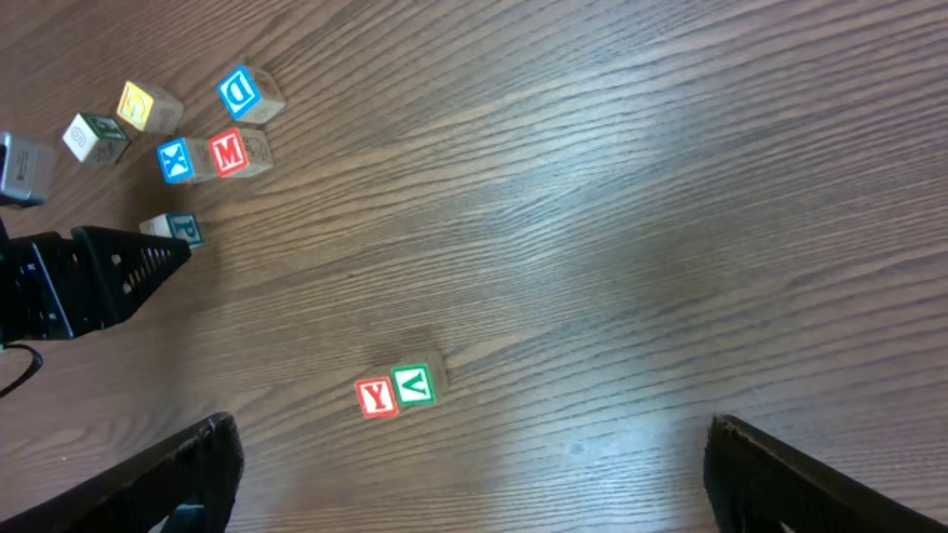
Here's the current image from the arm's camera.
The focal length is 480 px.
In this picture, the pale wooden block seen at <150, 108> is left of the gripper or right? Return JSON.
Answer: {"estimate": "left"}
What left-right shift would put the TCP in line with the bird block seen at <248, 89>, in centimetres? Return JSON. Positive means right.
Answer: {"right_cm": -16.3}
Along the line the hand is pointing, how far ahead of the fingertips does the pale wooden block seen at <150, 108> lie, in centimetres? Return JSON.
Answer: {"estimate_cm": 31.8}
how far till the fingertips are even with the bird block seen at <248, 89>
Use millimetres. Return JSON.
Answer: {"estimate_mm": 295}
